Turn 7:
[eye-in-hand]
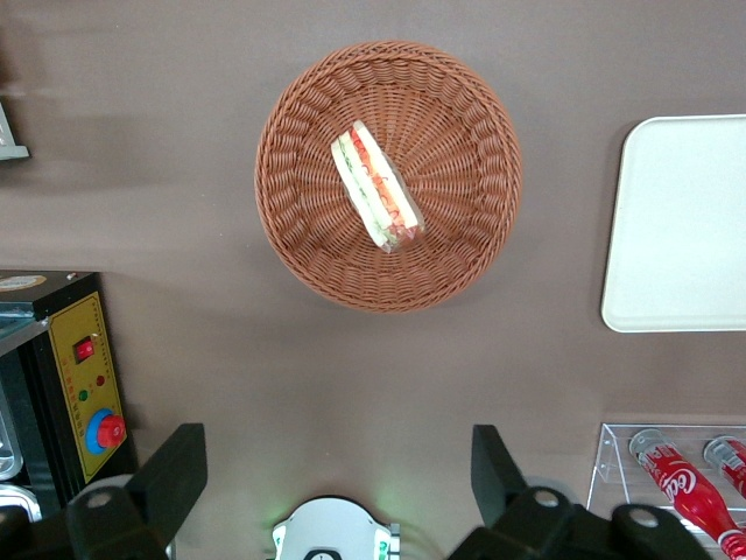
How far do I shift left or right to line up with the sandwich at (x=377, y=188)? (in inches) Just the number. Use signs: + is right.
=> +0.6
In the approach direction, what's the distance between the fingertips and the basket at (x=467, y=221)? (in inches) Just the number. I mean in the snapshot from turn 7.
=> 15.7
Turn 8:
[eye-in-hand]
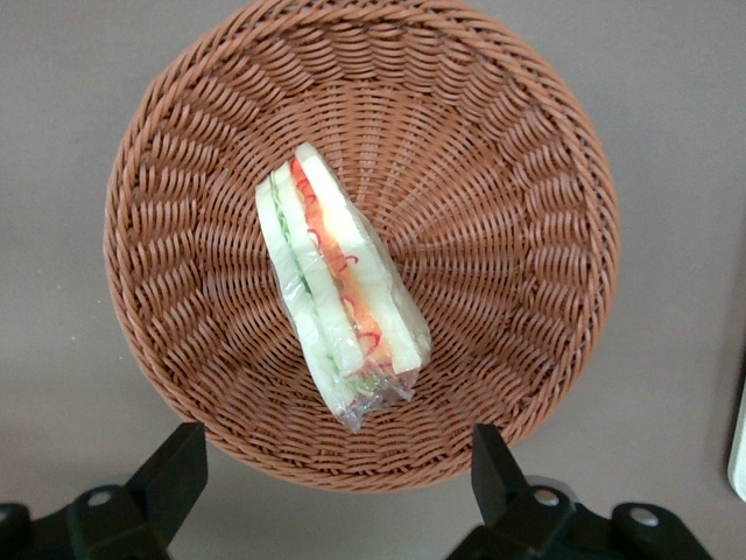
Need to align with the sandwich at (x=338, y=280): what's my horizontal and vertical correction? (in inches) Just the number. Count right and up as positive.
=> -0.2, +1.8
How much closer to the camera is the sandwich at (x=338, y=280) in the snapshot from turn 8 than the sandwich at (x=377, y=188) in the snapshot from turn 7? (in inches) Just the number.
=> 9.5
